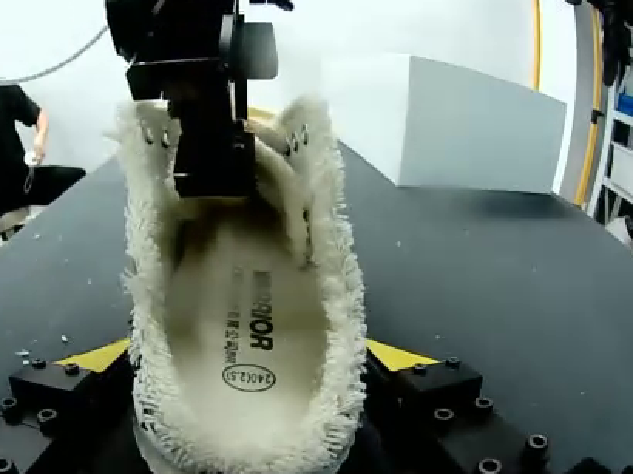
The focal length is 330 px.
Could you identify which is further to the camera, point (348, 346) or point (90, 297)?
point (90, 297)

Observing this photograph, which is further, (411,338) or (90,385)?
(411,338)

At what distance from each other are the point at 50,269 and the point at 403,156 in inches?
13.18

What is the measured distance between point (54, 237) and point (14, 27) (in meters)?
1.80

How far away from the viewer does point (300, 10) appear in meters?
1.26

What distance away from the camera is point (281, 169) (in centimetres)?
13.4

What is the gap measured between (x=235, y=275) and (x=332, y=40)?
155.8 cm

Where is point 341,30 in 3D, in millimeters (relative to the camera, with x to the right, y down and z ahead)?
(169, -978, 1339)

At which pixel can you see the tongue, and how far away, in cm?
(287,192), 13.5 cm

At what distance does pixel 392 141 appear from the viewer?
0.35m

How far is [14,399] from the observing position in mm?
49

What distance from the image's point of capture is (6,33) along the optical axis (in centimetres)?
83.9

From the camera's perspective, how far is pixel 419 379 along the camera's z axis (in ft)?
0.26

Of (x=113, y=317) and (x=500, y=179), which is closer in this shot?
(x=113, y=317)

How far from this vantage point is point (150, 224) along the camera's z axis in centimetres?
9.6

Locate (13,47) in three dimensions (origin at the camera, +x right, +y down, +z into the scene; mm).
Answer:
(-1488, -1010, 896)

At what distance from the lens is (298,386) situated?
0.315 feet

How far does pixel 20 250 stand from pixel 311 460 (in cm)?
25.2
